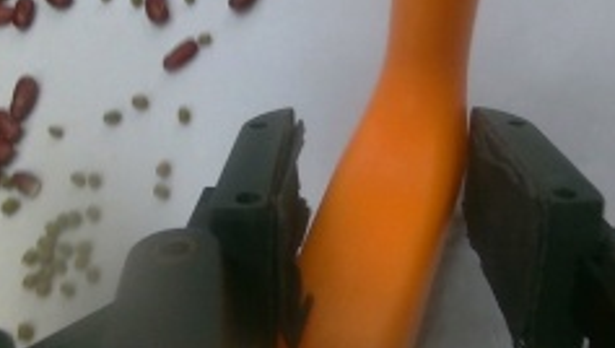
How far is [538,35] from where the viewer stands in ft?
0.564

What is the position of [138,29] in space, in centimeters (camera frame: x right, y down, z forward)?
(-6.4, -5.5, 21.2)

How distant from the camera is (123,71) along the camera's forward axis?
207mm

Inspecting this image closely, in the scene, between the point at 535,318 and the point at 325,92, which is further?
the point at 325,92

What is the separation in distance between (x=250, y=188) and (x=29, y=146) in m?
0.158

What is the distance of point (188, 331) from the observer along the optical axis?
5.4 cm

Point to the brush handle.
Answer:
(434, 6)

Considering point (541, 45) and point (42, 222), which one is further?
point (42, 222)

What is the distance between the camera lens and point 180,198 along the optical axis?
0.184m

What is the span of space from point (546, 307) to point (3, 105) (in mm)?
208

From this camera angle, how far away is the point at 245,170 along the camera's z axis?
0.276 feet

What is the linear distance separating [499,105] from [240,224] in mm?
119

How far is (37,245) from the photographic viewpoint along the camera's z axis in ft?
0.628

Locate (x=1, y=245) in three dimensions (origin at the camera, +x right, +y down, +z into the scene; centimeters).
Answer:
(-10.2, 2.3, 19.5)

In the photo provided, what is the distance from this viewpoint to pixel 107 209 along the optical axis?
19.0cm

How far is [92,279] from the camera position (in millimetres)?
183

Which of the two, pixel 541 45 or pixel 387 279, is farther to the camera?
pixel 541 45
